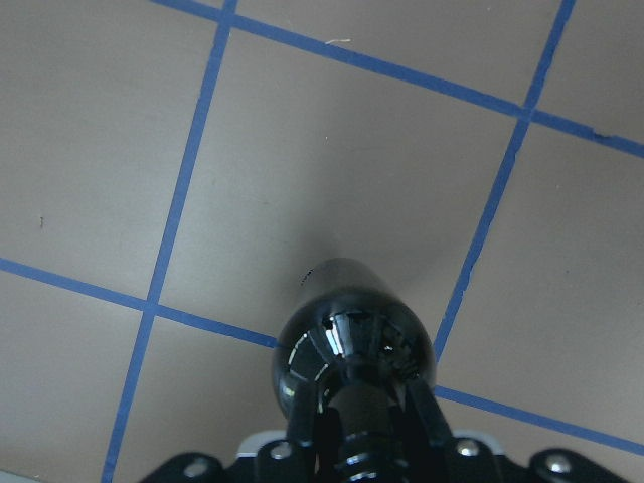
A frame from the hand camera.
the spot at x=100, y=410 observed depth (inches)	16.1
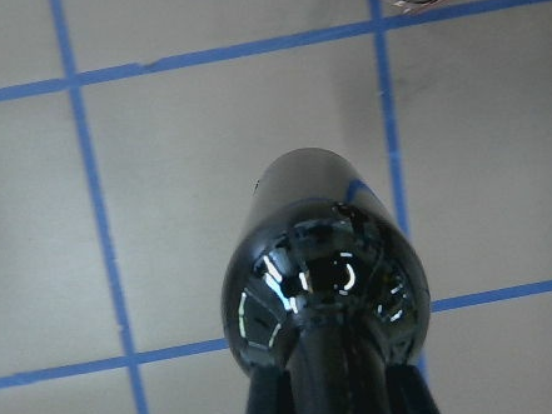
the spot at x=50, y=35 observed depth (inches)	17.8
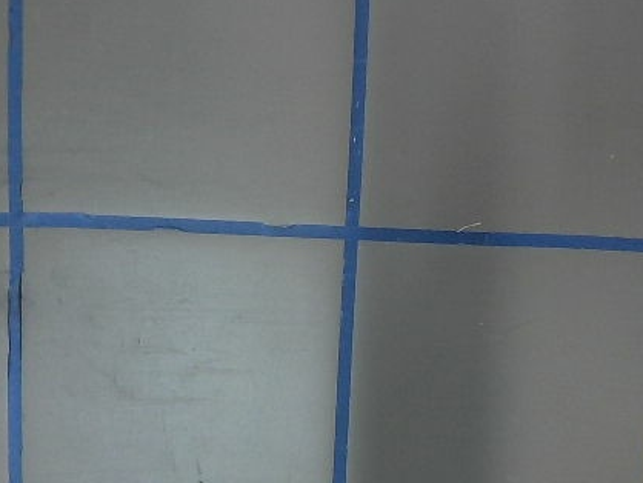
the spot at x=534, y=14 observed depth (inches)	20.2
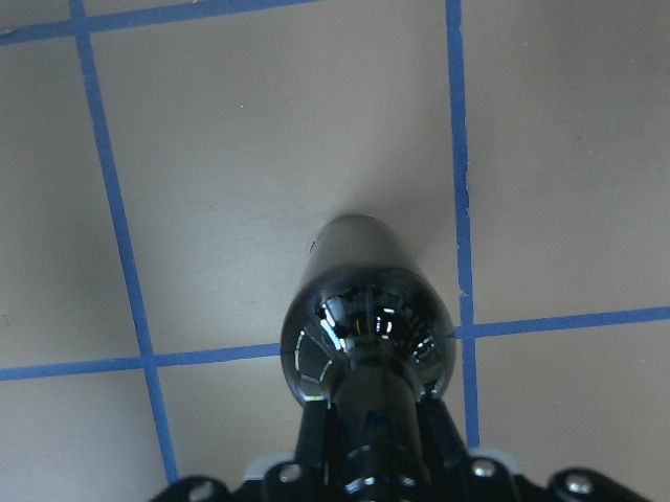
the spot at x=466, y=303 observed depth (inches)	13.8
